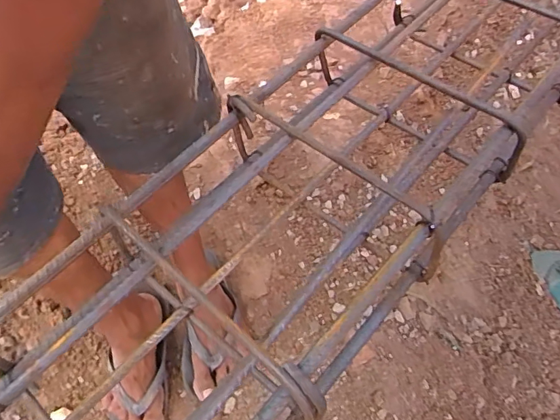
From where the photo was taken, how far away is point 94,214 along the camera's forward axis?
0.834 m

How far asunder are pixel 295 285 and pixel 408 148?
14.49 inches

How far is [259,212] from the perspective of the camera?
870 millimetres

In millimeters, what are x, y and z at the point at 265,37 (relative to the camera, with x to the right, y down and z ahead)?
(-34, -416, 1131)

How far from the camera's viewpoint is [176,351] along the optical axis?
79.4 cm

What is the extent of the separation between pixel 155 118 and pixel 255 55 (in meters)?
0.658

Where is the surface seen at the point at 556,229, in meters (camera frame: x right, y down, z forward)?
(0.634, 0.045, 1.050)

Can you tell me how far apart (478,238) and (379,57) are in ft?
2.064

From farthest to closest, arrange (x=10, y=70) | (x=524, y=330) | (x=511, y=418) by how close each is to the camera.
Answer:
(x=524, y=330), (x=511, y=418), (x=10, y=70)

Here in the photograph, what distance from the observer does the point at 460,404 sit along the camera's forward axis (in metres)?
0.793

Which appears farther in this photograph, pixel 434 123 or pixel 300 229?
pixel 434 123

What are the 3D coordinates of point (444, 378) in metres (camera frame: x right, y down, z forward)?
(0.284, 0.292, 0.799)

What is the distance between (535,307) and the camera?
96.7 centimetres

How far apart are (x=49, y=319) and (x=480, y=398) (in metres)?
0.735

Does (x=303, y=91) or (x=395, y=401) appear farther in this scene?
(x=303, y=91)

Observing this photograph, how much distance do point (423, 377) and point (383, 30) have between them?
2.450ft

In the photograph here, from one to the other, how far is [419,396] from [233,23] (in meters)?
0.987

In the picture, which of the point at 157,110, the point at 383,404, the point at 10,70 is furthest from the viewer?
the point at 383,404

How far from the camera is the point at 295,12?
112.2cm

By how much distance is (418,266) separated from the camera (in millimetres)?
440

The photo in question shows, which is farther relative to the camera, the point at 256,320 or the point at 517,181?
the point at 517,181

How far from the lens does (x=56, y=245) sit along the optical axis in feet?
1.848

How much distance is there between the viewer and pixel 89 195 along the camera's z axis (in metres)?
0.847
